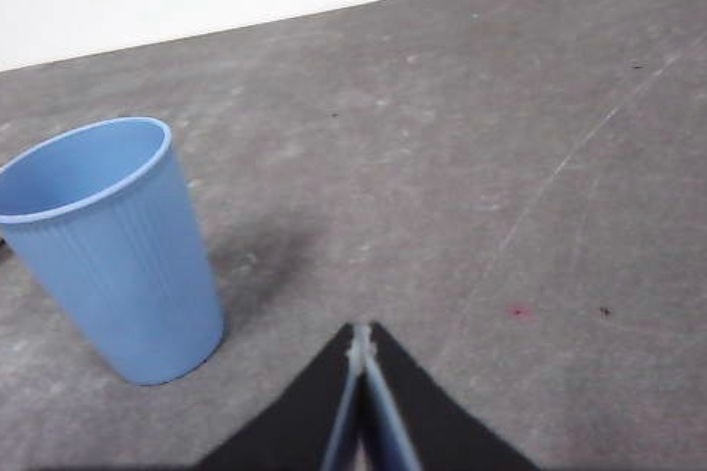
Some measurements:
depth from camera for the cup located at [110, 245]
26 cm.

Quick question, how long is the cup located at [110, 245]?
12 cm.

